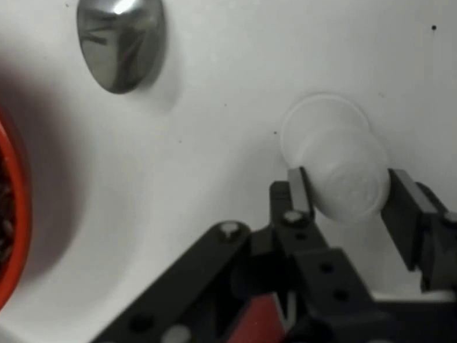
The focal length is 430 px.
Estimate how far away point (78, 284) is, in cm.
24.1
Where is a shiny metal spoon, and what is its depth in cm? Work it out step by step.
Location: (120, 4)
Edge pixels: (77, 18), (163, 14)
Apparent size = √((163 − 77)² + (18 − 14)²) = 86 px
Actual size ≈ 4.0 cm
Distance from the camera = focal length × actual size ÷ apparent size = 430 × 4.0 ÷ 86 = 20.0 cm
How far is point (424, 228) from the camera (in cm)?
13.3
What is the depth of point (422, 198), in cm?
14.4
